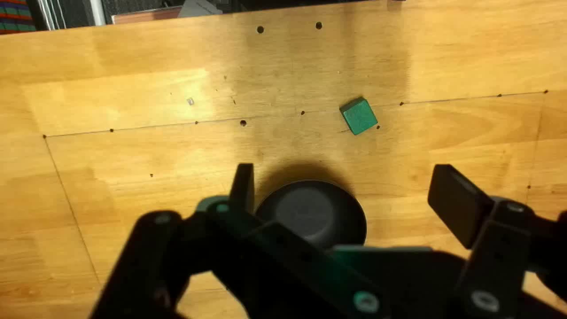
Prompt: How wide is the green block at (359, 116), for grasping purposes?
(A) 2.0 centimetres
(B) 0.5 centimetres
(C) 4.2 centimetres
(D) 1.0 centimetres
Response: C

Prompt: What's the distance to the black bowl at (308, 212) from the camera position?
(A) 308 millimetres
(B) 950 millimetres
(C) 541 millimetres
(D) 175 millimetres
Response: C

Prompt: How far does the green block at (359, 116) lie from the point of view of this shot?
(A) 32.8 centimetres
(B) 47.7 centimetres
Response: B

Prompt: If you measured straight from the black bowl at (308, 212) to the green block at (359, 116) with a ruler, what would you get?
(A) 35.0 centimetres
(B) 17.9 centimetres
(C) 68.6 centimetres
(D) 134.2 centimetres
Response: B

